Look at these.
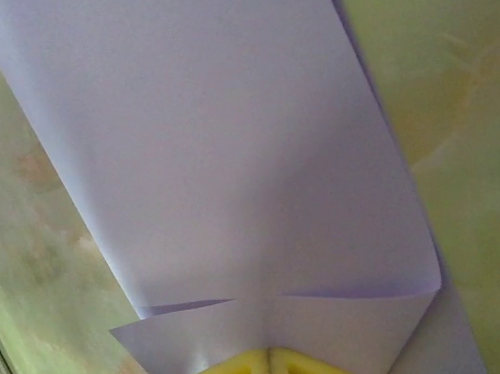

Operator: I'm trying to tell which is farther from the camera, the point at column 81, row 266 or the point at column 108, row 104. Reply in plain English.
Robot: Looking at the point at column 81, row 266 and the point at column 108, row 104, the one further back is the point at column 81, row 266.
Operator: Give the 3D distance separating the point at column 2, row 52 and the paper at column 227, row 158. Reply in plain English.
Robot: Between the point at column 2, row 52 and the paper at column 227, row 158, the distance is 0.097 m.
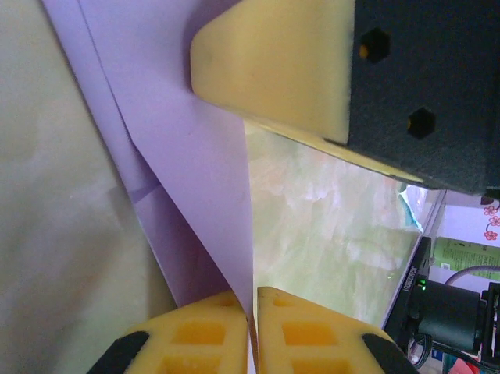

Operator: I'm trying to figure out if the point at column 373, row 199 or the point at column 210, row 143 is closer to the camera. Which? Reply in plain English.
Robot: In this photo, of the point at column 373, row 199 and the point at column 210, row 143, the one closer to the camera is the point at column 210, row 143.
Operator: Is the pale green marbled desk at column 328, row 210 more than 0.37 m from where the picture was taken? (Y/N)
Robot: N
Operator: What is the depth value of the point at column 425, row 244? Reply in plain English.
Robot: The photo places the point at column 425, row 244 at a depth of 0.398 m.
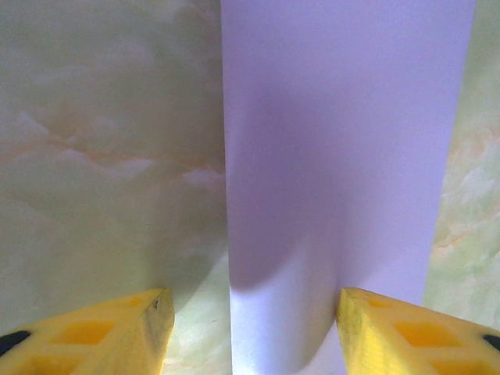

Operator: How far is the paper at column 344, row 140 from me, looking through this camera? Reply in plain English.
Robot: From the viewpoint of this photo, the paper at column 344, row 140 is 0.094 m away.
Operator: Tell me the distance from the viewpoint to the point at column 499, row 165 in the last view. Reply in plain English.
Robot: The camera is separated from the point at column 499, row 165 in the last view by 0.128 m.
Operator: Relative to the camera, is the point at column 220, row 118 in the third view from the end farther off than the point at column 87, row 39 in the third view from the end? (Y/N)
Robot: N
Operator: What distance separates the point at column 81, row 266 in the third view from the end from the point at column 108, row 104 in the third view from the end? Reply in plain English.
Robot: distance from the point at column 81, row 266 in the third view from the end to the point at column 108, row 104 in the third view from the end is roughly 0.076 m
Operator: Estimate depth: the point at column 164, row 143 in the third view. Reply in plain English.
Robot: The distance between the camera and the point at column 164, row 143 in the third view comes out to 0.080 m.
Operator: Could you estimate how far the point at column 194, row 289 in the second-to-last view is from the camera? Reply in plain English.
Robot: The point at column 194, row 289 in the second-to-last view has a depth from the camera of 0.083 m.
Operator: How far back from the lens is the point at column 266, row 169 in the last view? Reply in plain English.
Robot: The range from the camera to the point at column 266, row 169 in the last view is 0.089 m.
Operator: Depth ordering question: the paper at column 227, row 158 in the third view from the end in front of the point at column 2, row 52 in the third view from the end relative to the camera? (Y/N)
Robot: Y
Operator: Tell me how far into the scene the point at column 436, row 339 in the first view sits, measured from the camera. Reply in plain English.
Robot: Measured from the camera, the point at column 436, row 339 in the first view is 0.062 m away.
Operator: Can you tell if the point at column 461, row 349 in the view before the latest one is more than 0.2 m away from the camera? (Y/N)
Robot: Y
